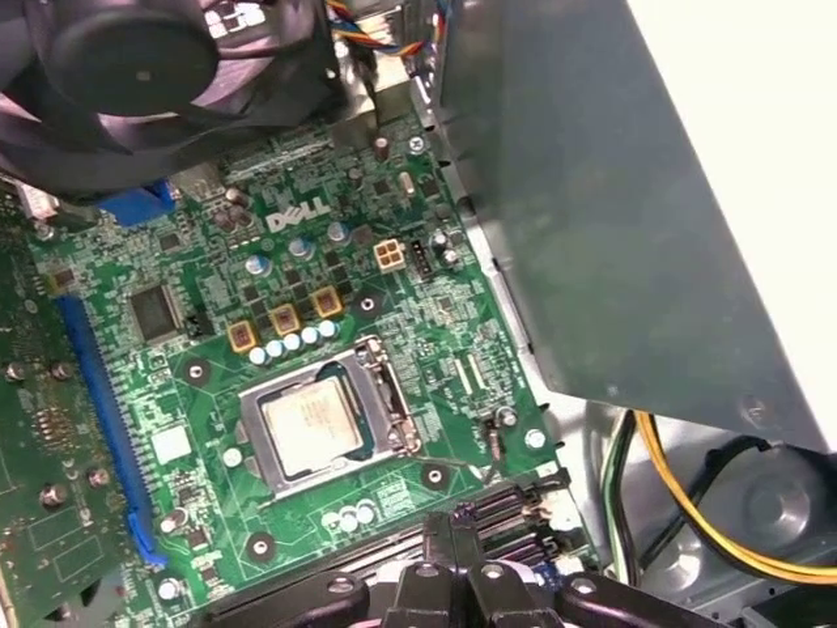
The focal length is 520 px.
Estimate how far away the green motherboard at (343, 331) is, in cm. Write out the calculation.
Actual size ~ 15.9 cm
Endpoints: (126, 423), (482, 274)
Size in the image = sqrt((482 - 126)**2 + (423 - 274)**2) = 386 px
Depth = focal length * actual size / size in the image = 520 * 15.9 / 386 = 21.4 cm
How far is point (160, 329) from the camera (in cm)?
21.3
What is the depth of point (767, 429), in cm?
8.5
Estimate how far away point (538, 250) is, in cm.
16.7
